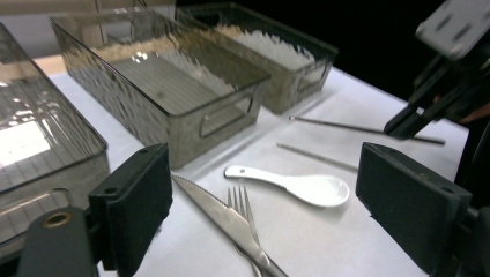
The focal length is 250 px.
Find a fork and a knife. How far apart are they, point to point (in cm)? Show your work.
Fork: at (235, 203), depth ≈ 25.6 cm
Knife: at (234, 224), depth ≈ 23.2 cm
Gap across the image ≈ 1.3 cm
Depth gap = 25.6 - 23.2 = 2.4 cm
Straight-line distance = sqrt(gap across the image^2 + depth gap^2) = sqrt(1.3^2 + 2.4^2) = 2.7 cm
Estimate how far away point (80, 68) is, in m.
0.323
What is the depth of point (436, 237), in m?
0.065
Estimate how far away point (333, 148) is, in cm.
35.4
